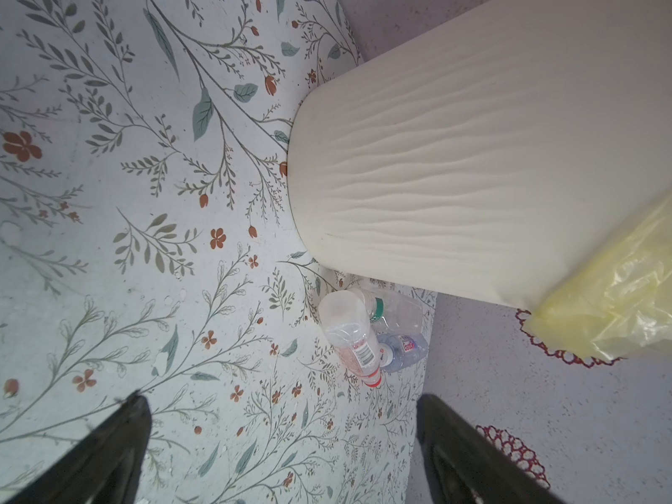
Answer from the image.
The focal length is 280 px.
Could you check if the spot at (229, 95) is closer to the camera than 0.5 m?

yes

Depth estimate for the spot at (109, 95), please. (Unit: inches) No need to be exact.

Depth: 6 in.

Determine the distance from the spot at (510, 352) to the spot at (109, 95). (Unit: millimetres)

My estimate is 891 mm.

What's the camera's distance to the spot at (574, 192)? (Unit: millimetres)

173 mm.

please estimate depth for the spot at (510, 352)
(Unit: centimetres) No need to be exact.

Roughly 77 cm.

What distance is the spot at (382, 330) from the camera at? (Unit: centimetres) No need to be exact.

43 cm, roughly.

